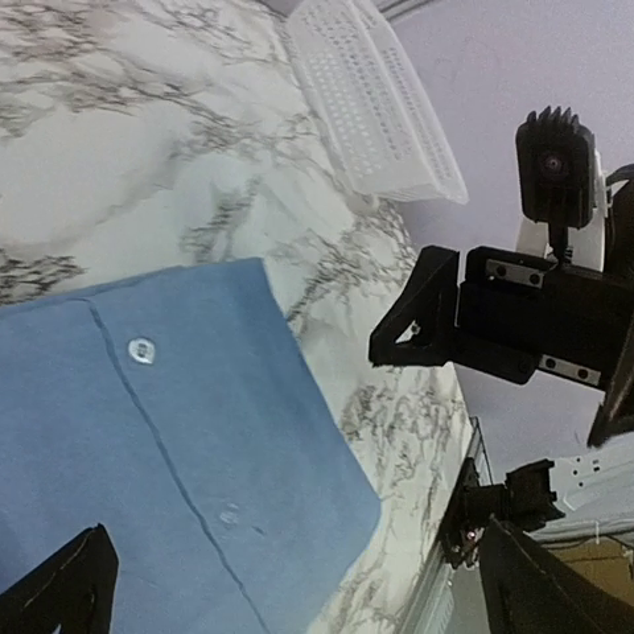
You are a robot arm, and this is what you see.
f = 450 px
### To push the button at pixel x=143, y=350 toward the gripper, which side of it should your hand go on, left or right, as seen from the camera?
left

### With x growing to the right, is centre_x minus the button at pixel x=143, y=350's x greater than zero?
yes

